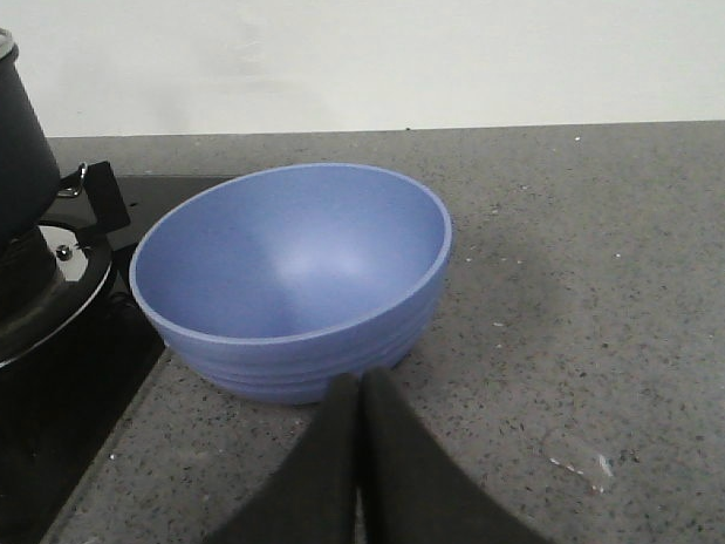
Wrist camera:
Q: Need the closer of pixel <216, 21> and pixel <219, 256> to the camera.
A: pixel <219, 256>
Q: At what distance from the camera does pixel <300, 320> appear? Answer in inches. No need to be exact.
A: 12
Q: How far do you reckon pixel <662, 291> is from pixel <219, 256>? Answer in inches. No need to be exact.
A: 10
Q: I want to know how far pixel <534, 212> is from the camera. Answer in inches. No need to be exact.
A: 16
Q: Depth of pixel <521, 7> from the viewer? Answer in inches. No need to be exact.
A: 19
Q: Pixel <662, 291> is how far from the camera? Answer in inches. No need to be exact.
A: 13
Q: How far from pixel <216, 21> is pixel <651, 280>? Answer in inches. No need to be exact.
A: 17
Q: Depth reading at pixel <651, 280>? Answer in inches. No need to be exact.
A: 13
